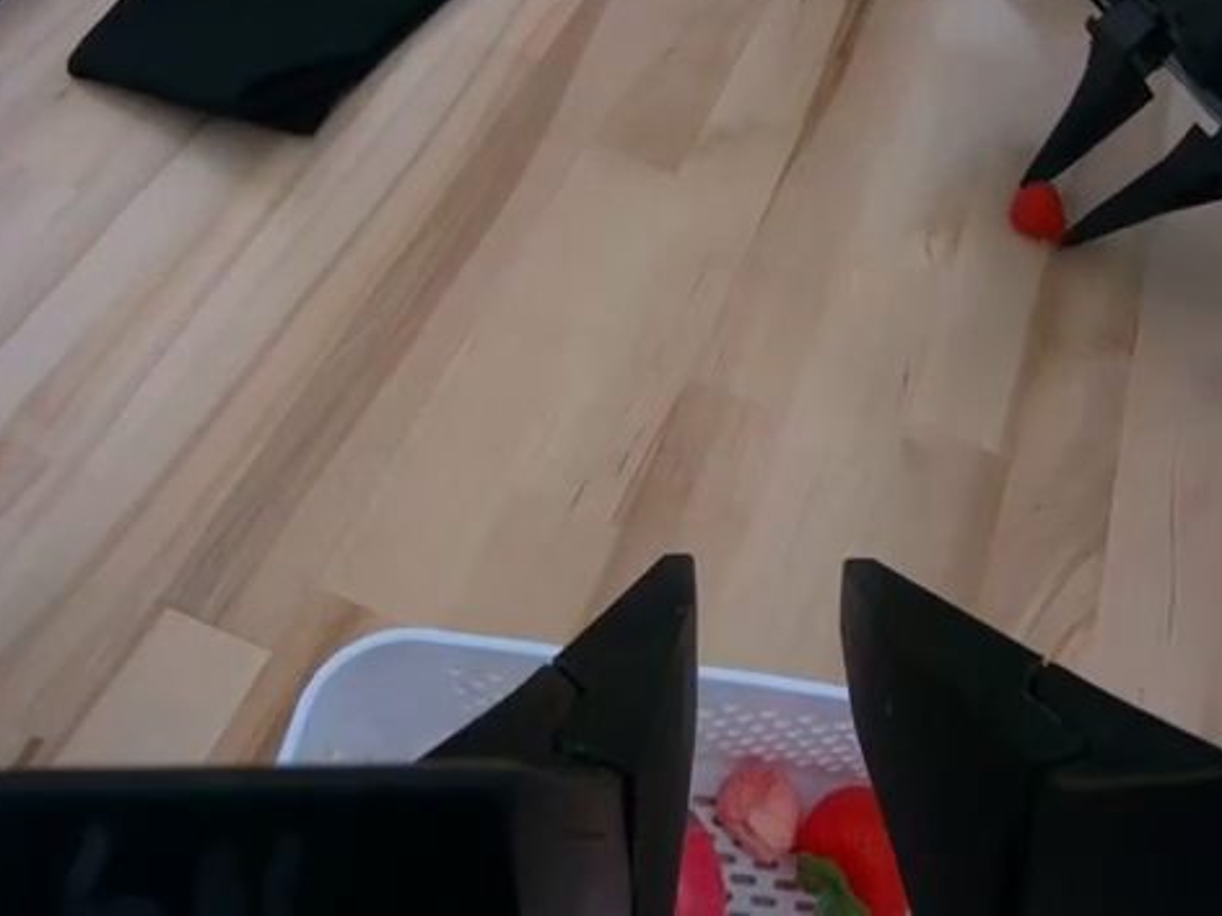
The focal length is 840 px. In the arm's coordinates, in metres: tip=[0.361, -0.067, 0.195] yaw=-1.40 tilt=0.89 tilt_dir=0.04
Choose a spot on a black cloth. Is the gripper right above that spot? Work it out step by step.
Black cloth: pixel (252, 50)
Where the gripper would land: (632, 816)
Error right in the picture ≈ -0.192 m
Error up in the picture ≈ 0.321 m
Picture right, in the arm's axes = (cos(yaw), sin(yaw)) = (cos(-1.40), sin(-1.40)) = (0.170, -0.985)
Picture up, in the arm's axes = (-sin(yaw), cos(yaw)) = (0.985, 0.170)
Move = error right · picture right + error up · picture up = -0.192 · (0.170, -0.985) + 0.321 · (0.985, 0.170) = (0.284, 0.244) m
New position = tip + move = (0.361, -0.067) + (0.284, 0.244) = (0.645, 0.177) m
Distance to move = √(0.284² + 0.244²) = 0.374 m
Lined up (within 0.02 m)? 0.374 ≥ 0.02, so no
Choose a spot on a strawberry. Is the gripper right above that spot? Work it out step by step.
Strawberry: pixel (847, 855)
Where the gripper would land: (632, 816)
Error right in the picture ≈ 0.061 m
Error up in the picture ≈ -0.013 m
Picture right, in the arm's axes = (cos(yaw), sin(yaw)) = (cos(-1.40), sin(-1.40)) = (0.170, -0.985)
Picture up, in the arm's axes = (-sin(yaw), cos(yaw)) = (0.985, 0.170)
Move = error right · picture right + error up · picture up = 0.061 · (0.170, -0.985) + (-0.013) · (0.985, 0.170) = (-0.002, -0.062) m
New position = tip + move = (0.361, -0.067) + (-0.002, -0.062) = (0.359, -0.129) m
Distance to move = √((-0.002)² + (-0.062)²) = 0.062 m
Lined up (within 0.02 m)? 0.062 ≥ 0.02, so no
